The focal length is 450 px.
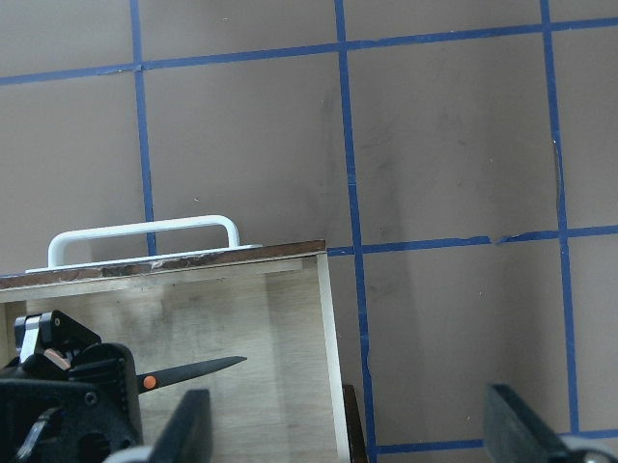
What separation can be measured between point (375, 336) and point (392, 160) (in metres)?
0.207

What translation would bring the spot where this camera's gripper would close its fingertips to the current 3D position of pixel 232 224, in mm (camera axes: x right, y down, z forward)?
(-82, -64, 226)

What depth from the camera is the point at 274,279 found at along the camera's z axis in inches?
16.24

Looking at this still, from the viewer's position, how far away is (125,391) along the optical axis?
0.699ft

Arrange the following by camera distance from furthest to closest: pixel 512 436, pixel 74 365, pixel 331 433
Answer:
pixel 331 433 > pixel 74 365 > pixel 512 436

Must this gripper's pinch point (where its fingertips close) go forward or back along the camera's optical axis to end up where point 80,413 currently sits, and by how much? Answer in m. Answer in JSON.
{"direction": "forward", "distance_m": 0.044}

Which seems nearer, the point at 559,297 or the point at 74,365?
the point at 74,365

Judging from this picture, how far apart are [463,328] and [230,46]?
0.430 meters

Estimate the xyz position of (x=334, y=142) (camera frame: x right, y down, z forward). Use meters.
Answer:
(0.023, -0.102, 0.524)

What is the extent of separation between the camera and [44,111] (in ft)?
1.744

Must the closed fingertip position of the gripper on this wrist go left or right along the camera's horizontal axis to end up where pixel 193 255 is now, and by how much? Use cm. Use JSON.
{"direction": "left", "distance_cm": 10.7}

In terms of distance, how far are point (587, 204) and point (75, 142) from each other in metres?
0.607

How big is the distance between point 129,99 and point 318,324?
1.146 feet

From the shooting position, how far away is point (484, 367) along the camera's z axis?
1.714ft

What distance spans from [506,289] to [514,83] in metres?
0.240

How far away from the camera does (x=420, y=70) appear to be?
52.0 cm

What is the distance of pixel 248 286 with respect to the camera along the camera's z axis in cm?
41.2

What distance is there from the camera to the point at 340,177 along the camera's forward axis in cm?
52.4

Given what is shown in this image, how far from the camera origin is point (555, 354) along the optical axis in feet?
1.706

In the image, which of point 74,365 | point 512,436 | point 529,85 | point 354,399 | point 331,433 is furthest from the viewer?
point 529,85

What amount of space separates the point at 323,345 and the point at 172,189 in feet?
0.869

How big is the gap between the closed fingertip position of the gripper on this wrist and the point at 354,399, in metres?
0.349

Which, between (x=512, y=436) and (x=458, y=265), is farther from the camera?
(x=458, y=265)

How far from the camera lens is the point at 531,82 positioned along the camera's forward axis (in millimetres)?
516

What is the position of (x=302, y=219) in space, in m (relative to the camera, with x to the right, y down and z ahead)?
(-0.014, -0.011, 0.526)

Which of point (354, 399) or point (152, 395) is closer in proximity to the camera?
point (152, 395)

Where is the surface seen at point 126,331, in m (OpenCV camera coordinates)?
(-0.174, 0.095, 0.414)
